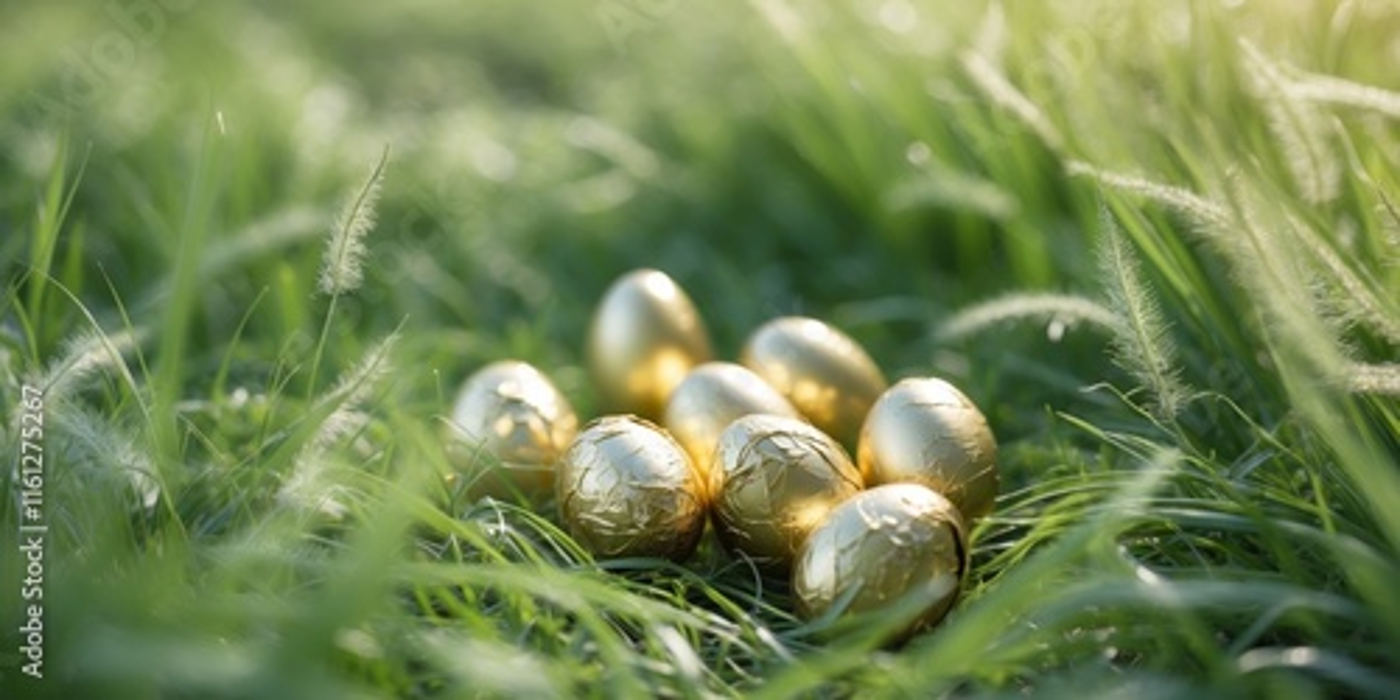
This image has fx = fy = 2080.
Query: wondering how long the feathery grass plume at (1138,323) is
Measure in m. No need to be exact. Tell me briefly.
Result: Roughly 0.07 m.
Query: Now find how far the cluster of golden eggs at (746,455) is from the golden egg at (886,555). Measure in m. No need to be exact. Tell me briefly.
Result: Somewhere around 0.06 m.
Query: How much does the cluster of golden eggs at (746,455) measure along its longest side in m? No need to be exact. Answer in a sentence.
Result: It's about 0.17 m long.
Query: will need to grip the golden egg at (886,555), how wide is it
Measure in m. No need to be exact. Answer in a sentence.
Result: That'd be about 0.04 m.
